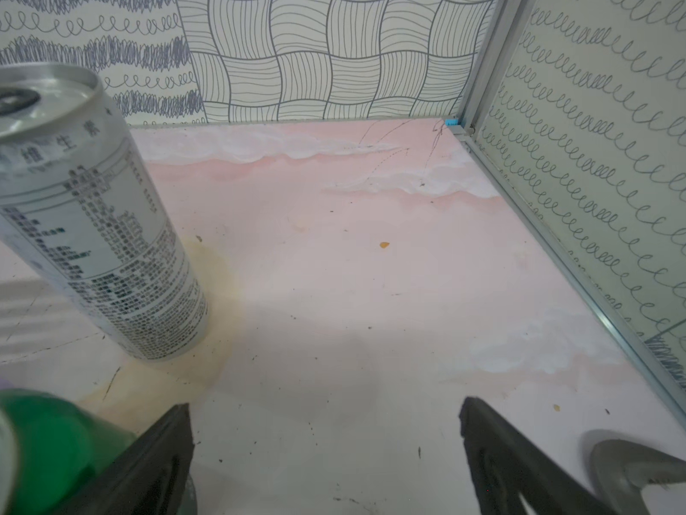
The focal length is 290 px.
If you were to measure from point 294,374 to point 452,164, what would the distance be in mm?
290

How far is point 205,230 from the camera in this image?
255 millimetres

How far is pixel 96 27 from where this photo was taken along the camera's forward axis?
300 mm

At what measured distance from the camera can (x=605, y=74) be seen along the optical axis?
0.292 m

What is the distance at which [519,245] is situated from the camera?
10.97 inches

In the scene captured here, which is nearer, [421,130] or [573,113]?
[573,113]

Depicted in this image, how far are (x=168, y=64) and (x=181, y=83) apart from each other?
0.023 metres

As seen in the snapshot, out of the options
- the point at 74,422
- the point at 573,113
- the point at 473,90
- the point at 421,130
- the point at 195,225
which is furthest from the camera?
the point at 473,90

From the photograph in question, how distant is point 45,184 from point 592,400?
11.76 inches

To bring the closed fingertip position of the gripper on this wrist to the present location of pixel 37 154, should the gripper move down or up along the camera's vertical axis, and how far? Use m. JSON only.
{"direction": "up", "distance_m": 0.078}

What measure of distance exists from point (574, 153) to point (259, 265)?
1.159 feet

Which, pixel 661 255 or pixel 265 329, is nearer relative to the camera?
pixel 265 329

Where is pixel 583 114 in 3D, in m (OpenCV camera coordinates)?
(0.250, -0.140, 0.316)

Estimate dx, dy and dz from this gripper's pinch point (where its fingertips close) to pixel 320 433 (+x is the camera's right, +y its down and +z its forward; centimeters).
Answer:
(-0.8, 4.7, 7.3)

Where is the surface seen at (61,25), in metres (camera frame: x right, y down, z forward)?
(-0.312, -0.238, 0.292)

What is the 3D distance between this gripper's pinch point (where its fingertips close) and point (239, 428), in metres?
0.099

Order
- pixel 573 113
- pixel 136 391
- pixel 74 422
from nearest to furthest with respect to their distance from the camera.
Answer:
pixel 74 422, pixel 136 391, pixel 573 113

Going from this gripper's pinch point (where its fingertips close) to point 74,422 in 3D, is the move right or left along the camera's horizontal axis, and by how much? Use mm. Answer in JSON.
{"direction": "left", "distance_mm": 68}

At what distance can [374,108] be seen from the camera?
1.433ft

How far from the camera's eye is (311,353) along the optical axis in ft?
0.646

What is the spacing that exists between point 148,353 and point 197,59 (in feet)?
1.109

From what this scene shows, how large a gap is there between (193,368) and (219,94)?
342 mm

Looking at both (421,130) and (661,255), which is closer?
(661,255)

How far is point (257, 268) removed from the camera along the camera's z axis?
9.27 inches

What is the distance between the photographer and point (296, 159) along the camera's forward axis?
0.335m

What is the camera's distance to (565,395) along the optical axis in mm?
198

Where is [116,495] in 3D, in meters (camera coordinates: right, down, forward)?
(-0.049, 0.048, 0.060)
